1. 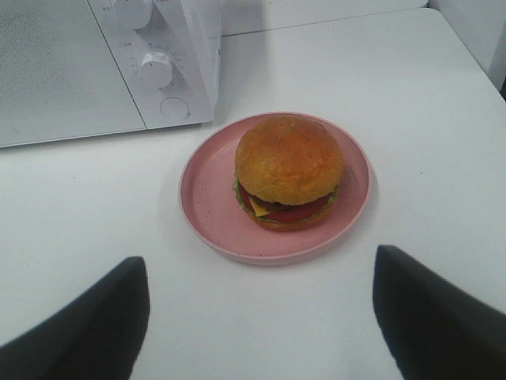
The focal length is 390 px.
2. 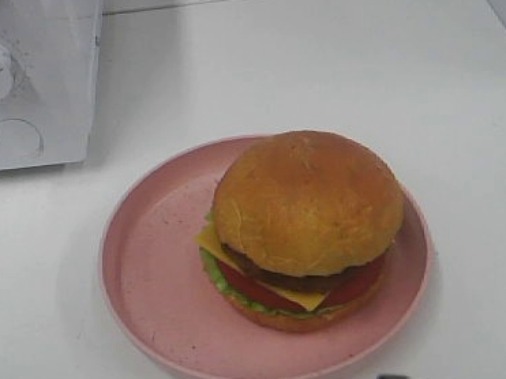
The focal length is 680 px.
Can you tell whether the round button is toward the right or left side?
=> Left.
